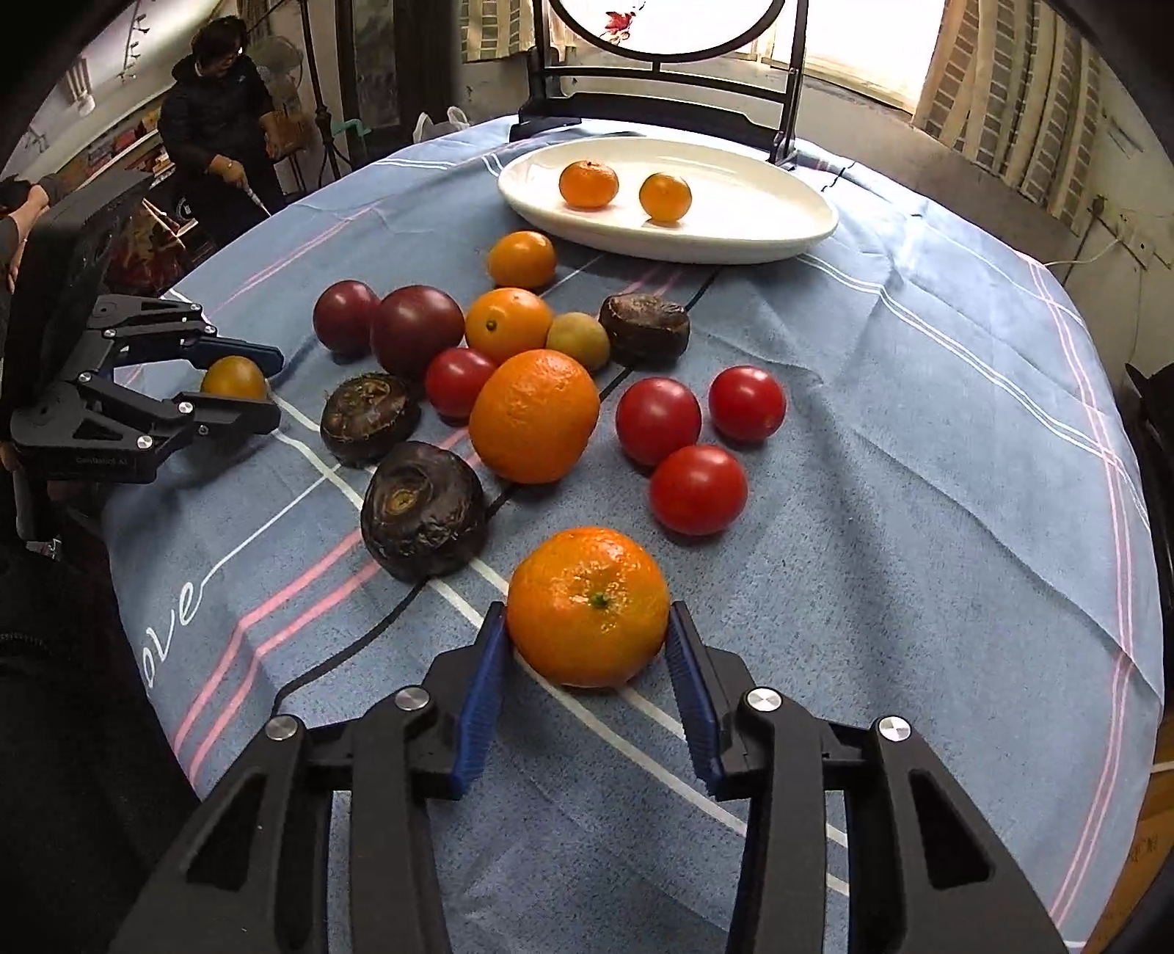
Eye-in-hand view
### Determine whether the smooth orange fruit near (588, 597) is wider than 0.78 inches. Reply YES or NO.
YES

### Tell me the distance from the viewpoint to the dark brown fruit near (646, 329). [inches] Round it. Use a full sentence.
Relative to the camera, the dark brown fruit near (646, 329) sits at a depth of 7 inches.

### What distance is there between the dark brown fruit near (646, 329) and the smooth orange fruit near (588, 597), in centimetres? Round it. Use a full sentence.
The distance from the dark brown fruit near (646, 329) to the smooth orange fruit near (588, 597) is 12 centimetres.

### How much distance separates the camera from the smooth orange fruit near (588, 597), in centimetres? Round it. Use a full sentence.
The estimated depth of the smooth orange fruit near (588, 597) from the camera is 10 centimetres.

